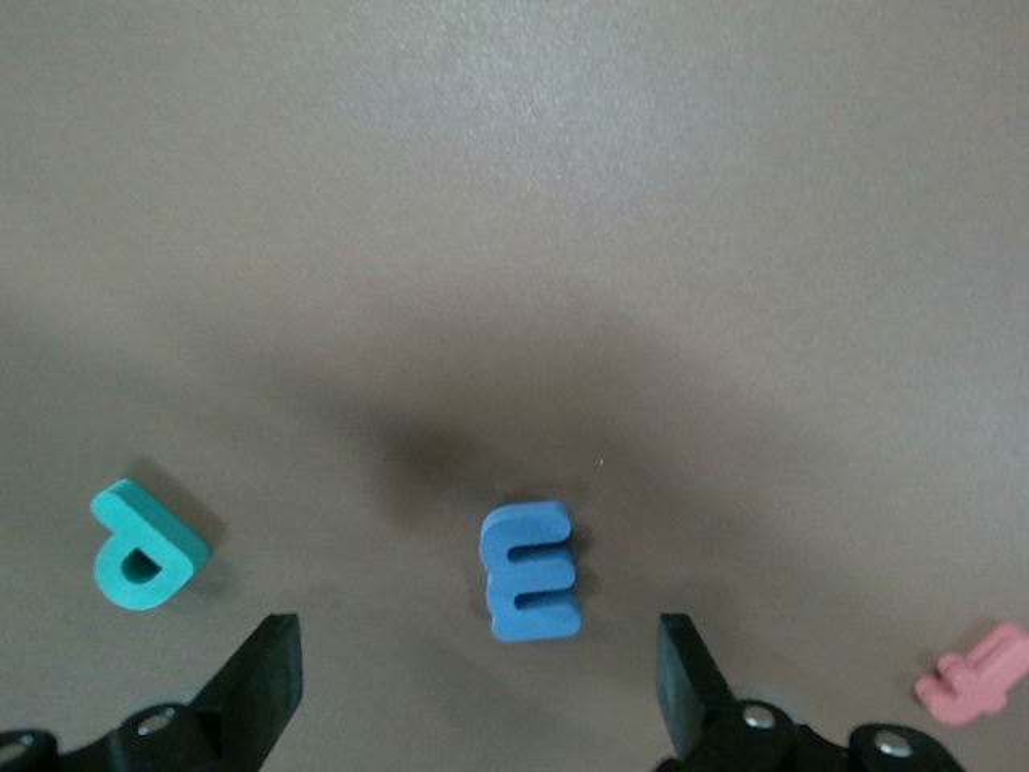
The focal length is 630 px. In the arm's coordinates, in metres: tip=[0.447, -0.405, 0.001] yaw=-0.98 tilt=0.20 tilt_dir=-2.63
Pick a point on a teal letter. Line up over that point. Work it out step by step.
Teal letter: pixel (143, 547)
Going straight down, the gripper lands at: (483, 605)
Gap right in the image ≈ -0.088 m
Gap up in the image ≈ 0.023 m
Image right, in the arm's axes = (cos(yaw), sin(yaw)) = (cos(-0.98), sin(-0.98)) = (0.557, -0.830)
Image up, in the arm's axes = (-sin(yaw), cos(yaw)) = (0.830, 0.557)
Move = gap right * image right + gap up * image up = -0.088 * (0.557, -0.830) + 0.023 * (0.830, 0.557) = (-0.030, 0.086) m
Goal = tip + move = (0.447, -0.405) + (-0.030, 0.086) = (0.417, -0.319) m
Length of the move = sqrt((-0.030)^2 + 0.086^2) = 0.091 m
Lined up already (within 0.02 m)? 0.091 >= 0.02, so no
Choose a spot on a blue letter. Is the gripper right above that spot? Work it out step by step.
Blue letter: pixel (528, 570)
Going straight down, the gripper lands at: (483, 605)
Gap right in the image ≈ 0.012 m
Gap up in the image ≈ 0.014 m
Image right, in the arm's axes = (cos(yaw), sin(yaw)) = (cos(-0.98), sin(-0.98)) = (0.557, -0.830)
Image up, in the arm's axes = (-sin(yaw), cos(yaw)) = (0.830, 0.557)
Move = gap right * image right + gap up * image up = 0.012 * (0.557, -0.830) + 0.014 * (0.830, 0.557) = (0.018, -0.002) m
Goal = tip + move = (0.447, -0.405) + (0.018, -0.002) = (0.465, -0.407) m
Length of the move = sqrt(0.018^2 + (-0.002)^2) = 0.018 m
Lined up (within 0.02 m)? 0.018 < 0.02, so yes
